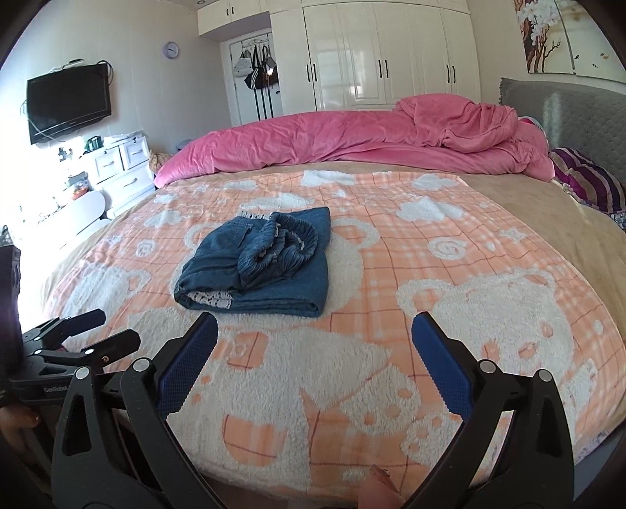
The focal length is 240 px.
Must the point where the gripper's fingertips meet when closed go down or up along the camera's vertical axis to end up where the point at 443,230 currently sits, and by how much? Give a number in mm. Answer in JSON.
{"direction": "up", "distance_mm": 70}

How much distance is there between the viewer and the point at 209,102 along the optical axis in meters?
2.509

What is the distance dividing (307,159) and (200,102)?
249.2cm

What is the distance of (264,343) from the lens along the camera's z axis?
224mm

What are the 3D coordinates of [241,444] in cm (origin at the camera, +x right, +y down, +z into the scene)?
(-5.9, 16.1, 14.4)

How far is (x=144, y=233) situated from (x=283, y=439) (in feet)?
1.842

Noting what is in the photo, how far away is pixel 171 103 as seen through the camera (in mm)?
1852

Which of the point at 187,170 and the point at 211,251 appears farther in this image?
the point at 187,170

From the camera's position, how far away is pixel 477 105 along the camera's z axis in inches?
26.18

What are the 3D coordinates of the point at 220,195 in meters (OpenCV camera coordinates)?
(-0.259, -0.154, 0.636)

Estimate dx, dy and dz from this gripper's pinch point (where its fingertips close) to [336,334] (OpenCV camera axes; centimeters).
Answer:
(2.2, 4.7, 9.8)

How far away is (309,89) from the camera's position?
229.2 cm

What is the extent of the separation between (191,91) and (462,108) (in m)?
2.786

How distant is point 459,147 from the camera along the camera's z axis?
0.643 metres

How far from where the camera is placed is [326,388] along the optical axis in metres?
0.177

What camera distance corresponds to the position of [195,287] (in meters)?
0.243

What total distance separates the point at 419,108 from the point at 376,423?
102.9 cm

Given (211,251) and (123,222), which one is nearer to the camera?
(211,251)

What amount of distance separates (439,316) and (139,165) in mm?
1927

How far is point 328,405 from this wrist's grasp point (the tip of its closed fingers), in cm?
9.6

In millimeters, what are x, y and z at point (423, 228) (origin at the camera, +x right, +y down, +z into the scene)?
(192, -37, 385)

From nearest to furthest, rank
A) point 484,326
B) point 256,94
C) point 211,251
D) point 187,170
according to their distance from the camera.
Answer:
1. point 484,326
2. point 211,251
3. point 187,170
4. point 256,94

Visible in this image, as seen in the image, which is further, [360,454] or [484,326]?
[484,326]

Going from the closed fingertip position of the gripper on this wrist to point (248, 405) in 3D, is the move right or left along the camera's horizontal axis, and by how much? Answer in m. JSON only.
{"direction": "left", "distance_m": 0.056}

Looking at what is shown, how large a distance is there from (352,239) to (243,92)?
356.0 centimetres

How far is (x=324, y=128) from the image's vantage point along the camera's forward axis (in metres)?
0.835

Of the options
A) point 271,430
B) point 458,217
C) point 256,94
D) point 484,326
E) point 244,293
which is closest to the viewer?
point 271,430
